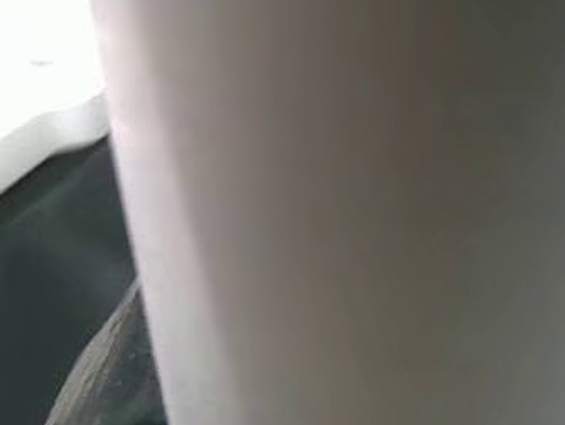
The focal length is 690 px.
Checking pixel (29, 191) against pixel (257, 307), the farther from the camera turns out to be pixel (29, 191).
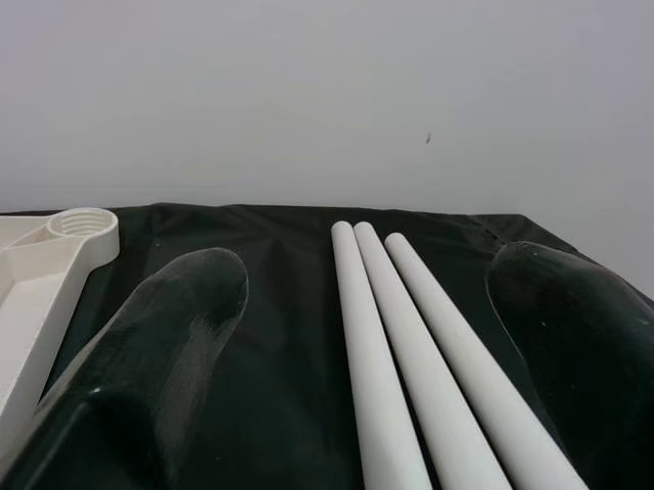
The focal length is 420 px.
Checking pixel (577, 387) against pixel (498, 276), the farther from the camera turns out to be pixel (498, 276).
